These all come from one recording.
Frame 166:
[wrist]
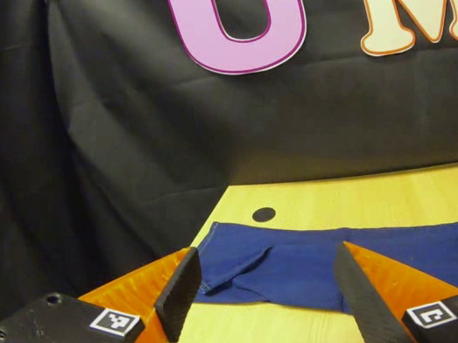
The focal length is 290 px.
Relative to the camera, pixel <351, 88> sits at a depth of 488 mm.
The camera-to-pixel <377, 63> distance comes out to 440 mm.
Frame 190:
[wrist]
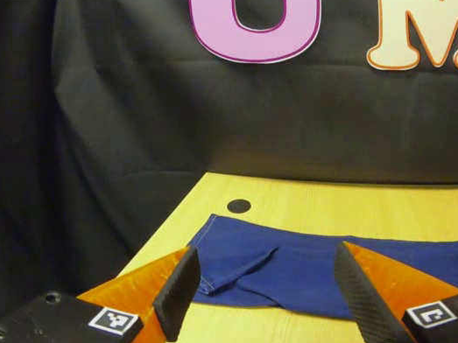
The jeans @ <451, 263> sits 349 mm from the camera.
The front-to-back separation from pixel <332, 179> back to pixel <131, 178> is 171 mm.
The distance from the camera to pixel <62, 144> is 790 mm.
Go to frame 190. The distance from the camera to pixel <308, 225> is 534 mm.
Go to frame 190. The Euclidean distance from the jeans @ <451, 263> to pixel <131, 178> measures 837 mm.
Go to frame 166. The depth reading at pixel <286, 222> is 573 mm.
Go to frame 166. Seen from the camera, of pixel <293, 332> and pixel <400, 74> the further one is pixel <400, 74>.
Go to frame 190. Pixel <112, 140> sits 764 mm from the camera.
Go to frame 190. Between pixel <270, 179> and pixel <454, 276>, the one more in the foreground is pixel <454, 276>.
